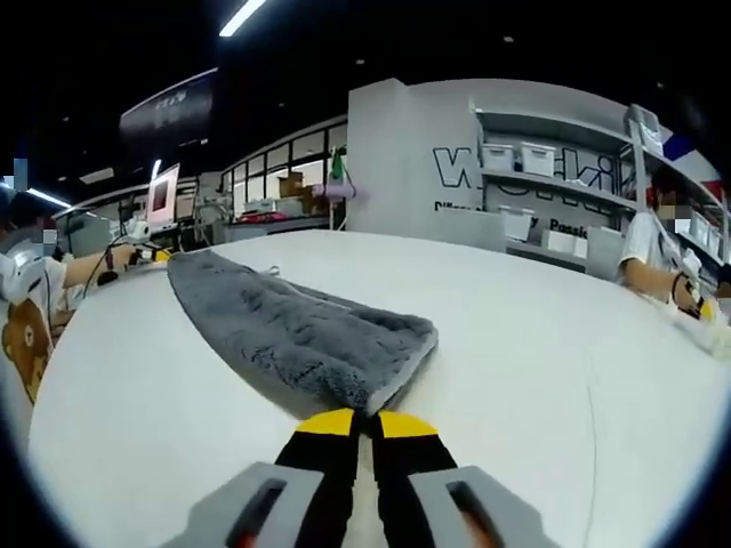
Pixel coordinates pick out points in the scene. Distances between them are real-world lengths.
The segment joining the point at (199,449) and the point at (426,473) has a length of fourteen centimetres.
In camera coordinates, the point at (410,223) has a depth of two hundred sixty-five centimetres.
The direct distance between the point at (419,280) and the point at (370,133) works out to two hundred eighty-one centimetres.
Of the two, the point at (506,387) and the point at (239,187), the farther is the point at (239,187).
